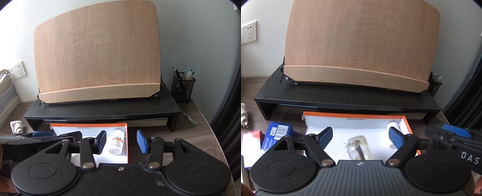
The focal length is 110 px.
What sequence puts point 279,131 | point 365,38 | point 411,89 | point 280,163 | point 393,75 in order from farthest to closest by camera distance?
1. point 411,89
2. point 393,75
3. point 365,38
4. point 279,131
5. point 280,163

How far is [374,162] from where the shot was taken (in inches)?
2.42

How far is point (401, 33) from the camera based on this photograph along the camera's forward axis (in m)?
0.217

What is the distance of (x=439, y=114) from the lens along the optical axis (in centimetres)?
38.1

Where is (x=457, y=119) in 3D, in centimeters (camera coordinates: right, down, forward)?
(64.5, 11.1, 54.4)

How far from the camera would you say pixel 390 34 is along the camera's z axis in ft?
0.707

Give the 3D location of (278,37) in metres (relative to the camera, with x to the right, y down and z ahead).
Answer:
(-0.285, -0.226, 0.258)

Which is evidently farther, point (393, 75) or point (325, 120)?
point (393, 75)

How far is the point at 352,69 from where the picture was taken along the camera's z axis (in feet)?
0.760

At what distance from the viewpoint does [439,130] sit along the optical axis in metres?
0.115

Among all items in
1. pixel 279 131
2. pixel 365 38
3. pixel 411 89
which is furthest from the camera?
pixel 411 89

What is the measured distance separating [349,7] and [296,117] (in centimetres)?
28.4

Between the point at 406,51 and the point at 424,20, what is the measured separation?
0.375 ft

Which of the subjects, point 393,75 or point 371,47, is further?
point 393,75

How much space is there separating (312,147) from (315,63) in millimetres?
198

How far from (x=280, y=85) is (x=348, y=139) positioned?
20.2cm

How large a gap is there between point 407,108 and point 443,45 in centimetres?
37.7

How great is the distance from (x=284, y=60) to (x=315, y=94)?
11.6 cm

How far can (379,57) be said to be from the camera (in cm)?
23.9

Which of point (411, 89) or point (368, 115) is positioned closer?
point (368, 115)

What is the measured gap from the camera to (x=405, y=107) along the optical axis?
24.4 cm

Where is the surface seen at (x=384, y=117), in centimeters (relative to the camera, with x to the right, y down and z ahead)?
(5.2, 3.2, 24.8)

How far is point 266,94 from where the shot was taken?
0.179 meters
